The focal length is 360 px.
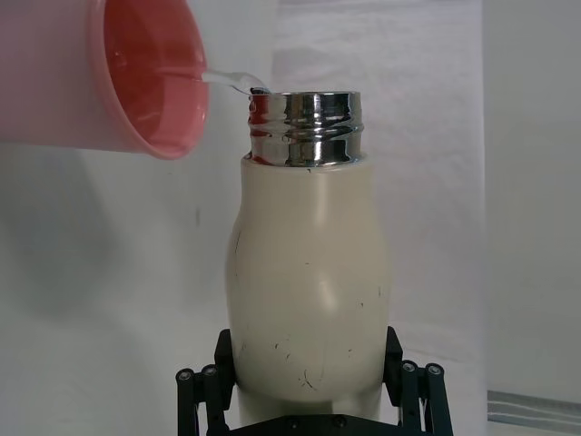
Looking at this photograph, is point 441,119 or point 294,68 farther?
point 294,68

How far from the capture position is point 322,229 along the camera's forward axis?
12.0 cm

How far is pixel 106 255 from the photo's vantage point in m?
0.217

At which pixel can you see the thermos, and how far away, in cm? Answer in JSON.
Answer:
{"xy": [308, 286], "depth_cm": 12.2}

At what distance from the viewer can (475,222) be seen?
1.565 feet

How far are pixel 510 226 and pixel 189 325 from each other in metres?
0.609

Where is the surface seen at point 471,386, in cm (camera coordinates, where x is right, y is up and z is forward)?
(22.4, -20.5, 44.6)

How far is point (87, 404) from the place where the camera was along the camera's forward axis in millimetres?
204

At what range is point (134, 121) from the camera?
0.161m

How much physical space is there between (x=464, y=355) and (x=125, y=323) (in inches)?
16.05

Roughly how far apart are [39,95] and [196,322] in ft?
0.805

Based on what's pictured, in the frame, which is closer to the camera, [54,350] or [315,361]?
[315,361]

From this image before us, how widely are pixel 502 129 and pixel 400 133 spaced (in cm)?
29.5

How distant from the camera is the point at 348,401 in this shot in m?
0.140

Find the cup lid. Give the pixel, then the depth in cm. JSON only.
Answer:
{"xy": [137, 76], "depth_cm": 16.0}

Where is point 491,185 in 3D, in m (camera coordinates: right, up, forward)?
(0.375, 0.072, 0.674)

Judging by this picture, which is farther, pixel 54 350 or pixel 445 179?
pixel 445 179

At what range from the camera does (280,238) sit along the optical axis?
12.2 cm

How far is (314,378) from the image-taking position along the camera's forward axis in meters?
0.133
